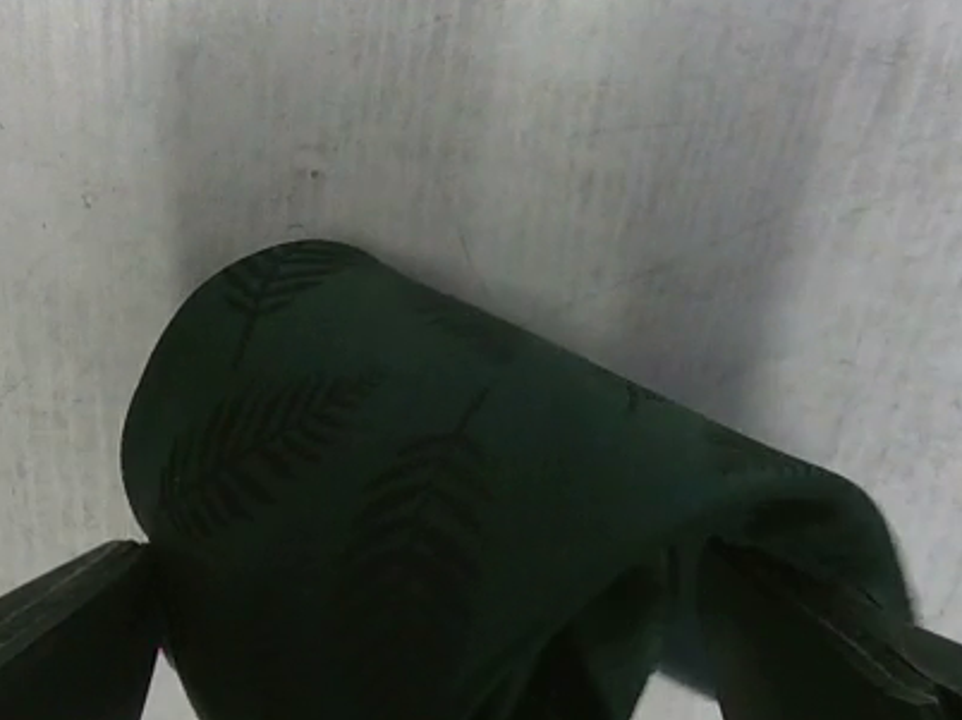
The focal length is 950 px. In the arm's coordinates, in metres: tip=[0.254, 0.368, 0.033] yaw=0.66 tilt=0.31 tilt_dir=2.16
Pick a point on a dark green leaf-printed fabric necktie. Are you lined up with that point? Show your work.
Dark green leaf-printed fabric necktie: pixel (427, 529)
Spot straight below the gripper: (411, 456)
Error right in the image ≈ 0.001 m
Error up in the image ≈ 0.029 m, after correcting for the viewing angle (in raw pixels, the point is below the landing spot)
Image right, in the arm's axes = (cos(yaw), sin(yaw)) = (cos(0.66), sin(0.66)) = (0.790, 0.613)
Image up, in the arm's axes = (-sin(yaw), cos(yaw)) = (-0.613, 0.790)
Move = error right × image right + error up × image up = 0.001 × (0.790, 0.613) + 0.029 × (-0.613, 0.790) = (-0.017, 0.024) m
New position = tip + move = (0.254, 0.368) + (-0.017, 0.024) = (0.237, 0.392) m
Length of the move = √((-0.017)² + 0.024²) = 0.029 m
Lined up (within 0.02 m)? 0.029 ≥ 0.02, so no
